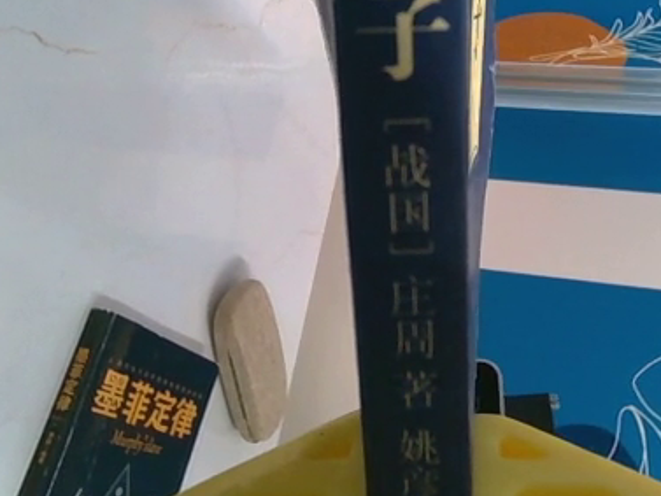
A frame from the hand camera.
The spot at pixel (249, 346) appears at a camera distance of 23.7 in.
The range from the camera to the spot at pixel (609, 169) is 30.3 in.
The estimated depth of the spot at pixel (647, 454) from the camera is 26.7 in.
